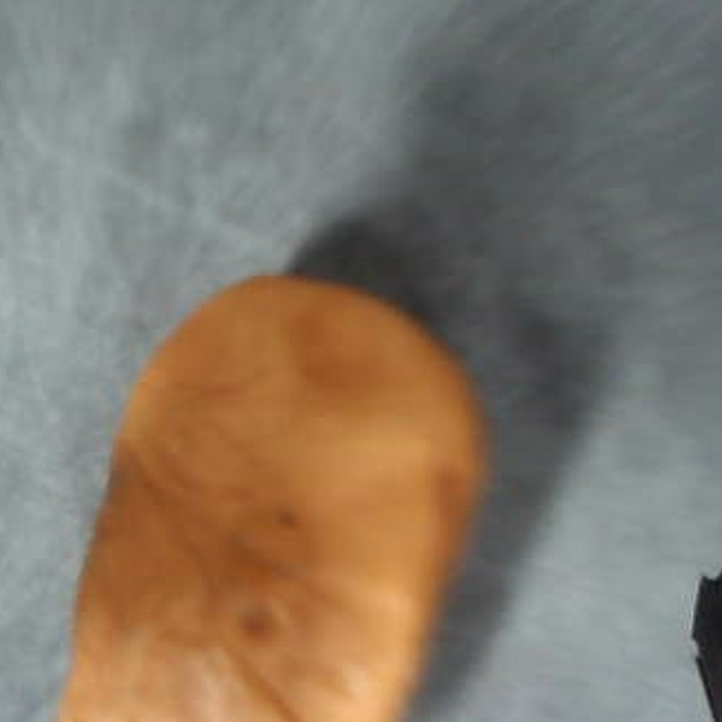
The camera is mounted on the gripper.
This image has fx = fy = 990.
Question: Horizontal and vertical move so the jaws point at the potato, in m?
Answer: 0.008 left / 0.004 up

